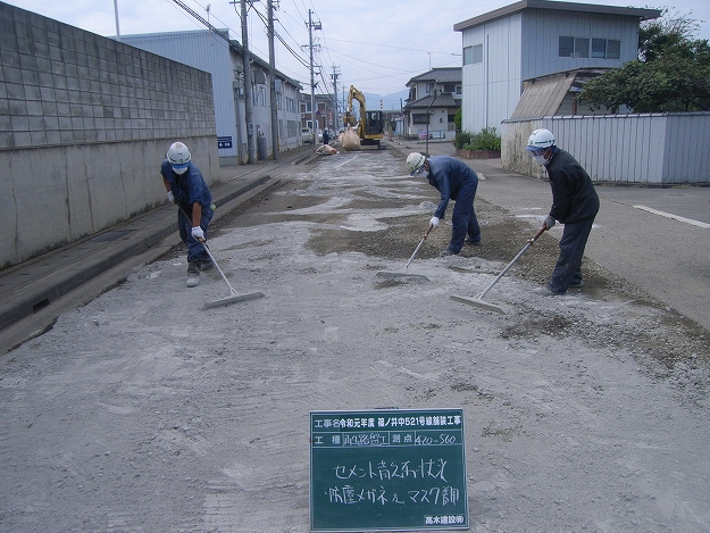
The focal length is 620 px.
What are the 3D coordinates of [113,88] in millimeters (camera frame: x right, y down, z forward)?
(-4442, -3274, 11490)

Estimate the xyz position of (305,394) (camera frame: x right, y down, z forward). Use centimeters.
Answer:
(-33, 86, 418)

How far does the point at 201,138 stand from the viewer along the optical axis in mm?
17037

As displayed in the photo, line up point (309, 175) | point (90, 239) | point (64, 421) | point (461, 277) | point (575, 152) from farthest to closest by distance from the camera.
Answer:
point (309, 175), point (575, 152), point (90, 239), point (461, 277), point (64, 421)

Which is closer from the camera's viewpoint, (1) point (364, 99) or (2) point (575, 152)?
(2) point (575, 152)

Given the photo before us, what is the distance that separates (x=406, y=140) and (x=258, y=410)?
58848 mm

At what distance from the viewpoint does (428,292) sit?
6435 millimetres

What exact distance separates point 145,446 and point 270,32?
99.4 feet

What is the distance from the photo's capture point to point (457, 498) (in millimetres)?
2744

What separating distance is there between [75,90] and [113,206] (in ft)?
6.67

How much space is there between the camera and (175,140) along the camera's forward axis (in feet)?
48.2

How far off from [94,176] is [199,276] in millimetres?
4063

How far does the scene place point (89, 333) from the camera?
5.62 m

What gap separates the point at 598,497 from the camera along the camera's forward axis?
120 inches

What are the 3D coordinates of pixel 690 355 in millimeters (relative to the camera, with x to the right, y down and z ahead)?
(2525, 668, 4698)

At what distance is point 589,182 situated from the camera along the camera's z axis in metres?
6.26

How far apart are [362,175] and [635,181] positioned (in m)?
8.82

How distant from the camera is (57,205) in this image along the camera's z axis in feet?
29.2

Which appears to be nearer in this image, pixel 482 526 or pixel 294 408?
pixel 482 526

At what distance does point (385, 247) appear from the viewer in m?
8.80

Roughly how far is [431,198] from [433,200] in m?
0.48

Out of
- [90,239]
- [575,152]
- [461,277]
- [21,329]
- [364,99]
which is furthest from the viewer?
[364,99]

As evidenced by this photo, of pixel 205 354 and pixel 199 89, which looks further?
pixel 199 89
